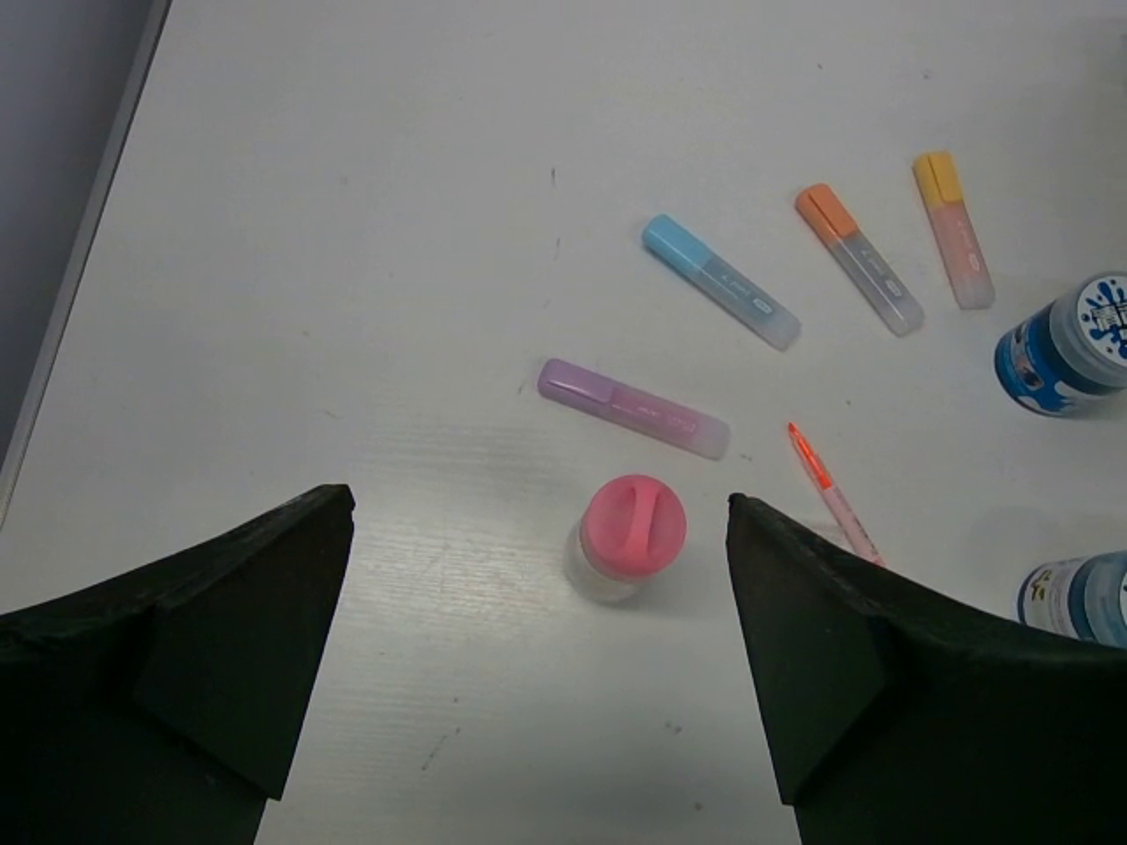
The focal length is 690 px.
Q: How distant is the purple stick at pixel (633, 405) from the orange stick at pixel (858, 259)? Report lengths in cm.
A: 18.5 centimeters
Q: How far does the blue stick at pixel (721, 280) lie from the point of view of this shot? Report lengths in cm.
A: 44.0 centimeters
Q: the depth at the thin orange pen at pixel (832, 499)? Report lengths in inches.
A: 16.1 inches
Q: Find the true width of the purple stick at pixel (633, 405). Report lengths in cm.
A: 2.5 centimeters
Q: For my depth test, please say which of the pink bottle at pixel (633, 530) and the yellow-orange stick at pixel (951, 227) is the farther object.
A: the yellow-orange stick
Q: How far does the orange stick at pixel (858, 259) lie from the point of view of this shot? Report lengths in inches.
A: 17.8 inches
